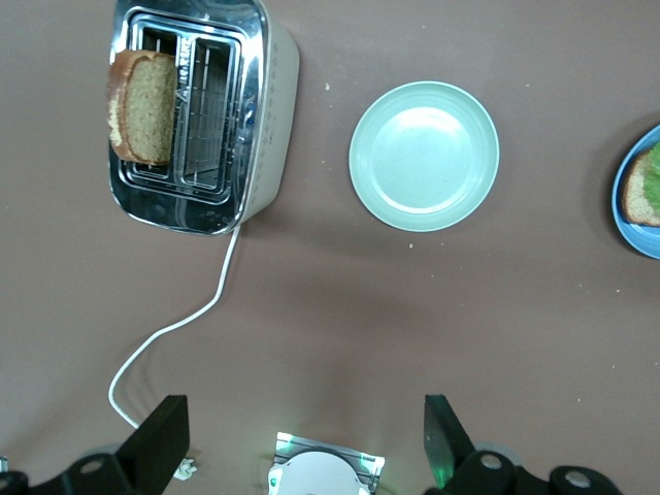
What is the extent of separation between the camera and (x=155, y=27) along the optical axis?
0.37m

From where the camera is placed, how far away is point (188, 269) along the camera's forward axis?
64.0 cm

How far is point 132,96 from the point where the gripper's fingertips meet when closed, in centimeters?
32.5

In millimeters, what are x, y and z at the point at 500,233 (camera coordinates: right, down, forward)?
(243, -27, 579)

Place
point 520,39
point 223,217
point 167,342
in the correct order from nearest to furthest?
point 223,217 → point 520,39 → point 167,342

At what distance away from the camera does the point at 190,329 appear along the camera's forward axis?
672 millimetres

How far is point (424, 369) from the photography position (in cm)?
65.5

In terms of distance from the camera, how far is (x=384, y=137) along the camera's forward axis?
0.55 metres

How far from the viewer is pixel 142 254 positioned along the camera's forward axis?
63.9 cm

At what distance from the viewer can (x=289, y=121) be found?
52.6 centimetres

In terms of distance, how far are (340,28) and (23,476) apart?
1.815 feet

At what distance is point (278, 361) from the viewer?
2.214 feet

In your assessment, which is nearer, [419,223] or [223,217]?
[223,217]

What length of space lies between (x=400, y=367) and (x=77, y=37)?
68.4 cm

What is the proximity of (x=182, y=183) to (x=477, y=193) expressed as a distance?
1.248 ft

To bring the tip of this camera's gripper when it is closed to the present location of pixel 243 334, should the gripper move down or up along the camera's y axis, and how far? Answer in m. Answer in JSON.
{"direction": "down", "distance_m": 0.076}

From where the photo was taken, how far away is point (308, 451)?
726 millimetres

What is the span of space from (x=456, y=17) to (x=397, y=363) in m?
0.51

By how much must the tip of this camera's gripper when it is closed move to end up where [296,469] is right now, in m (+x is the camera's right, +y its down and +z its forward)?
(-0.054, 0.316, 0.525)

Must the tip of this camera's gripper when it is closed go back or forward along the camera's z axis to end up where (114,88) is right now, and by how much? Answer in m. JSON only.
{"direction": "forward", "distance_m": 0.179}

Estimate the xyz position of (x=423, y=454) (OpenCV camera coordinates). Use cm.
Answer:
(15.9, 35.9, 70.5)

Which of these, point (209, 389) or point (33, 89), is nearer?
point (33, 89)

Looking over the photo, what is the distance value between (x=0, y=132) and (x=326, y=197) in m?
0.50

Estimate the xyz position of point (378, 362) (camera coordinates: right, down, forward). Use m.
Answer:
(0.075, 0.182, 0.659)

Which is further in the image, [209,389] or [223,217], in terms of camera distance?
[209,389]

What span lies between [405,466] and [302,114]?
62.5 cm

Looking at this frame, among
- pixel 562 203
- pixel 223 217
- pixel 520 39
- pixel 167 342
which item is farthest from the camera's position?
pixel 167 342
